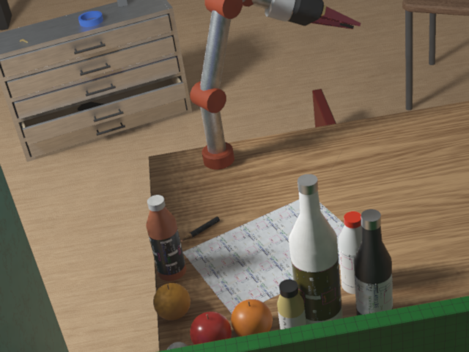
**Question:** What's the depth to pixel <330, 271>?
**Answer:** approximately 1.26 metres

**Question:** How far away from the viewer does the marker at <202, 228> sit?
**Answer:** approximately 1.60 metres

**Question:** In the actual world, the bottle at <165, 240> is how far from pixel <314, 310>?
**Answer:** approximately 0.31 metres

**Question:** does the bottle at <165, 240> exceed 0.7 metres in distance from the camera
Answer yes or no.
**Answer:** yes

**Question:** Looking at this photo, what's the depth of pixel <67, 270>?
**Answer:** approximately 2.70 metres

